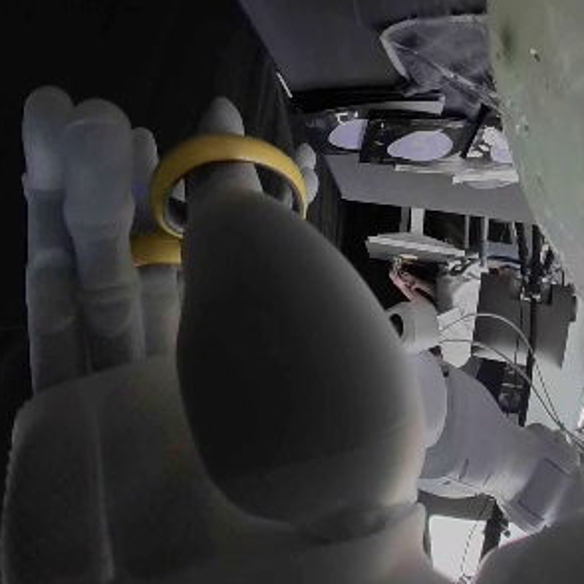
Which is nearer to the camera, would you say: the spot at pixel (x=177, y=108) or the spot at pixel (x=384, y=78)?
1) the spot at pixel (x=177, y=108)
2) the spot at pixel (x=384, y=78)
2) the spot at pixel (x=384, y=78)
Give me the depth of the spot at pixel (x=412, y=153).
1) 0.079 metres
2) 0.168 metres
3) 0.359 metres
4) 0.037 metres
3) 0.359 metres
What's the z-distance of the spot at pixel (x=120, y=4) from the camera?
1) 0.269 metres
2) 0.126 metres
1) 0.269 metres
